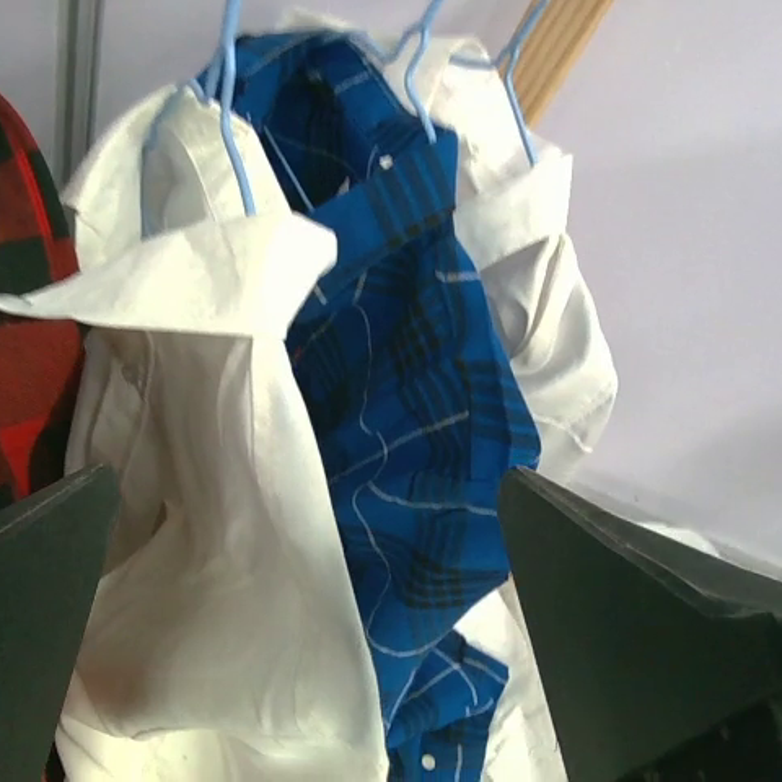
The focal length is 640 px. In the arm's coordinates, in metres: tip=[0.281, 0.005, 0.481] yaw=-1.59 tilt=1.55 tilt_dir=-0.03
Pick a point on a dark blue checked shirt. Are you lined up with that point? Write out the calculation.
Dark blue checked shirt: pixel (421, 419)
Going straight down, the gripper lands at: (208, 633)
Offset right in the picture ≈ 0.102 m
Offset up in the picture ≈ 0.125 m
Picture right, in the arm's axes = (cos(yaw), sin(yaw)) = (cos(-1.59), sin(-1.59)) = (-0.019, -1.000)
Picture up, in the arm's axes = (-sin(yaw), cos(yaw)) = (1.000, -0.019)
Move = offset right × picture right + offset up × picture up = 0.102 × (-0.019, -1.000) + 0.125 × (1.000, -0.019) = (0.123, -0.104) m
Goal = tip + move = (0.281, 0.005) + (0.123, -0.104) = (0.404, -0.099) m
Length of the move = √(0.123² + (-0.104)²) = 0.161 m
Lined up (within 0.02 m)? 0.161 ≥ 0.02, so no
